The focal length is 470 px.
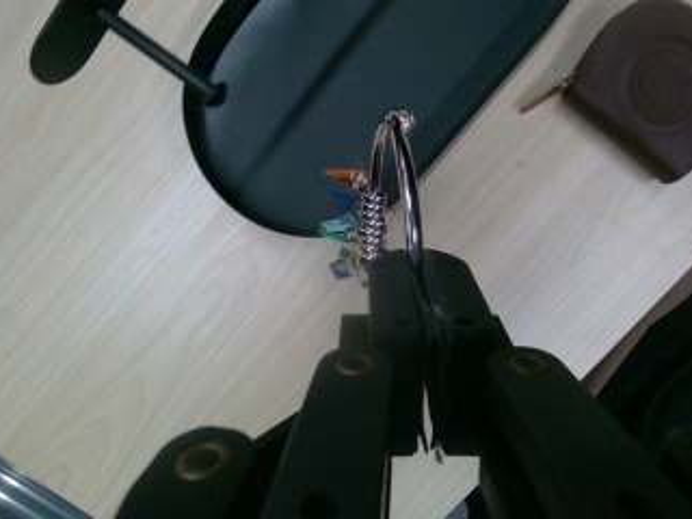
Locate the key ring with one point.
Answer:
(405,182)

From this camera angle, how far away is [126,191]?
32.0 centimetres

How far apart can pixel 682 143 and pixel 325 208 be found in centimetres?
23.8

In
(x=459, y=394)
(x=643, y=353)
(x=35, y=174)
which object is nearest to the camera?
(x=459, y=394)

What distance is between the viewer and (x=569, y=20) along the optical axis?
0.996 ft

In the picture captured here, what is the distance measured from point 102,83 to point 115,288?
135 mm

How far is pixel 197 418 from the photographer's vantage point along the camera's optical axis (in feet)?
1.15

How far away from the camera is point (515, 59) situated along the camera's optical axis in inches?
11.95

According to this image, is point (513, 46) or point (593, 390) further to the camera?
point (593, 390)

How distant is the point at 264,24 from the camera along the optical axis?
0.30 m

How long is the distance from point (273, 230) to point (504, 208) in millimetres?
161

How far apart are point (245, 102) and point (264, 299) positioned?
13.3cm

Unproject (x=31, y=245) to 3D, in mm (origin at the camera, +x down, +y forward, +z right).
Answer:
(-9, 325, -212)

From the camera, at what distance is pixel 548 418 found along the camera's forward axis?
2.30 inches

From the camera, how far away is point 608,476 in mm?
49

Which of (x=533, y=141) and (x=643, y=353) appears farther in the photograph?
(x=643, y=353)

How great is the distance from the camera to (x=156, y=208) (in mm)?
322

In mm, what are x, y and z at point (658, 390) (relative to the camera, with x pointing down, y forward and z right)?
(111, 383, 266)
